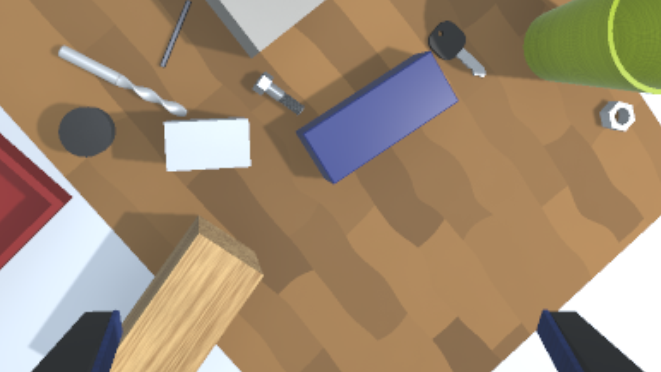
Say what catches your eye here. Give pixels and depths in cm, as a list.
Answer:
- block (206, 144): 32.1 cm
- bolt (276, 93): 35.5 cm
- cap (86, 131): 32.5 cm

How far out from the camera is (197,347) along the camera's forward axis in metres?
0.324

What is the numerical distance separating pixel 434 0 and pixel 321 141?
5.07 inches

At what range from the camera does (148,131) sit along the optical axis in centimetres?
35.0

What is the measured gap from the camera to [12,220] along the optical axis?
1.104 feet

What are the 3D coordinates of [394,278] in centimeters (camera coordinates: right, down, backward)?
(4.4, 6.3, -40.4)

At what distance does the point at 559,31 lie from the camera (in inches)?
13.96

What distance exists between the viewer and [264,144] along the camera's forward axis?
36.9cm

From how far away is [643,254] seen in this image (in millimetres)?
449

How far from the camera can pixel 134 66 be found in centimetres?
34.2

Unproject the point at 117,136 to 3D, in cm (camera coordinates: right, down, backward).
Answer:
(-13.4, -3.1, -34.6)

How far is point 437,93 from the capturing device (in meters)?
0.362
